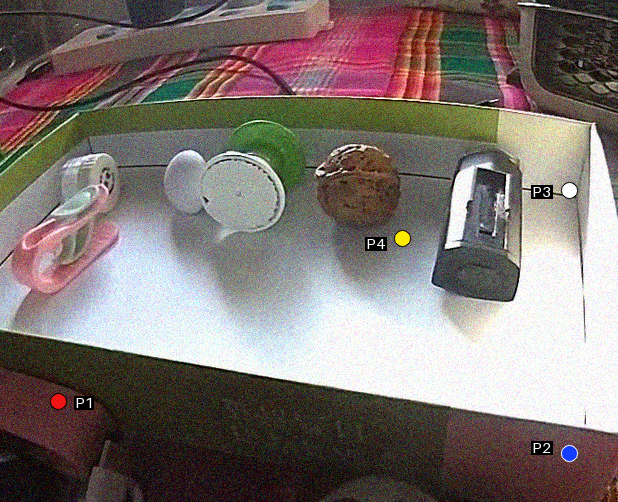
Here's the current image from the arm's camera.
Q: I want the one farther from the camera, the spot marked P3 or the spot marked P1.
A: the spot marked P3
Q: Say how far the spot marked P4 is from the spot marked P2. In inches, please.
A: 4.5 in
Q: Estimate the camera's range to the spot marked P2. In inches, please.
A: 3.8 in
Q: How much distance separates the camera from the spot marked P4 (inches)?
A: 7.9 in
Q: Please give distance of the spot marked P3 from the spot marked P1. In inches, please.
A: 7.8 in
